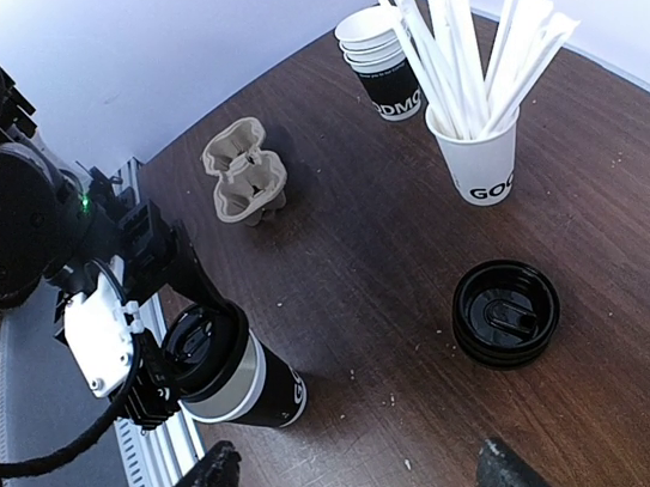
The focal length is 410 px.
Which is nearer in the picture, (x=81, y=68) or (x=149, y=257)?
(x=149, y=257)

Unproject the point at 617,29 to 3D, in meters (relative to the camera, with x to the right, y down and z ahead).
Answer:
(0.402, -0.303, 0.408)

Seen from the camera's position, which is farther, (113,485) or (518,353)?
(113,485)

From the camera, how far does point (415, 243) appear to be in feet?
1.388

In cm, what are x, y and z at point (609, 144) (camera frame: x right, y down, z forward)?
(32.9, -11.7, 38.2)

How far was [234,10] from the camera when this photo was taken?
0.726 meters

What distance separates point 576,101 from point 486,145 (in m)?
0.235

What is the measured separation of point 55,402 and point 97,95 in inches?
23.02

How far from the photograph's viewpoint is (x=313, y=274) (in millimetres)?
457

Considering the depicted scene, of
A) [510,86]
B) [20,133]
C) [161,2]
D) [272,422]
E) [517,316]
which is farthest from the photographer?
[161,2]

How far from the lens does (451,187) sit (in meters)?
0.443

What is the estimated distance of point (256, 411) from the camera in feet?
0.982

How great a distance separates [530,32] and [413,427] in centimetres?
32.7

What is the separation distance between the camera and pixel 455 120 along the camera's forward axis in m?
0.348

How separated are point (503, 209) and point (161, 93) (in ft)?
2.334

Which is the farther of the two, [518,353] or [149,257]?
[518,353]

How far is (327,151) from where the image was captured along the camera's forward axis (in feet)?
1.846

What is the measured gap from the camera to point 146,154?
84.3 centimetres

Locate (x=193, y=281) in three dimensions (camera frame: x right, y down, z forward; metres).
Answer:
(-0.085, 0.024, 0.252)

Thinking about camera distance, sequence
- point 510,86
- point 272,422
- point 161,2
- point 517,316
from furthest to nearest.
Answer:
point 161,2 > point 272,422 > point 517,316 > point 510,86

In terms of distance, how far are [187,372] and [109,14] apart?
70.9cm

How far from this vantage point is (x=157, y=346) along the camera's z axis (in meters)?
0.201

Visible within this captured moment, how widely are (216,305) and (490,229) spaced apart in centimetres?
27.8
